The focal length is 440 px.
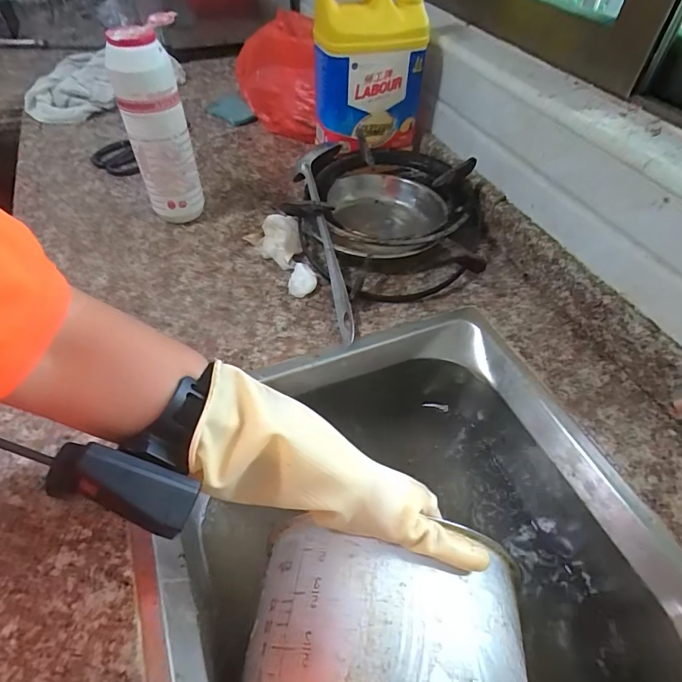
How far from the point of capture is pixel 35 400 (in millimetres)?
257

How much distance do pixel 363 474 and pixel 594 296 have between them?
0.338 m

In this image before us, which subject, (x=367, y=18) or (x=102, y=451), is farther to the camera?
(x=367, y=18)

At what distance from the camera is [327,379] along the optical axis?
47.8 cm

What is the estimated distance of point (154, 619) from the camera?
1.028 ft

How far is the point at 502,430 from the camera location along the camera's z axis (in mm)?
524

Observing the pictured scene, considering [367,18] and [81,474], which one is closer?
[81,474]

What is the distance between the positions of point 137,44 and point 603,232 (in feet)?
1.772

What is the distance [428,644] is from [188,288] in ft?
1.422

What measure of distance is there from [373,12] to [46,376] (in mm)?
601

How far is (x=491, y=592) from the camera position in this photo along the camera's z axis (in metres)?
0.331

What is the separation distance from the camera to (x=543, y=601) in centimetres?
42.3

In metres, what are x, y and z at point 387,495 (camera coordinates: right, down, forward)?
(0.032, 0.108, 0.309)

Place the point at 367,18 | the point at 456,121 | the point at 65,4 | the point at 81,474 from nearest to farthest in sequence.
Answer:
1. the point at 81,474
2. the point at 367,18
3. the point at 456,121
4. the point at 65,4

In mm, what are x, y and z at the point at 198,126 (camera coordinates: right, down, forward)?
(-272, -411, 848)

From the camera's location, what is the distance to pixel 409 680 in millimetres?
272

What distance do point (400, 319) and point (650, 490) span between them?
28.0cm

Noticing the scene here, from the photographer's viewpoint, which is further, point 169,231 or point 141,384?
point 169,231

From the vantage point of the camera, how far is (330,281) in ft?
1.771

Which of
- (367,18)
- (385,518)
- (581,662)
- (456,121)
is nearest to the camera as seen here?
(385,518)

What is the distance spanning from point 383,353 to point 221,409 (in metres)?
0.249

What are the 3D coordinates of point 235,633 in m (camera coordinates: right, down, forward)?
(-0.094, 0.259, 0.392)

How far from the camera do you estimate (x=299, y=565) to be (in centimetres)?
34.9
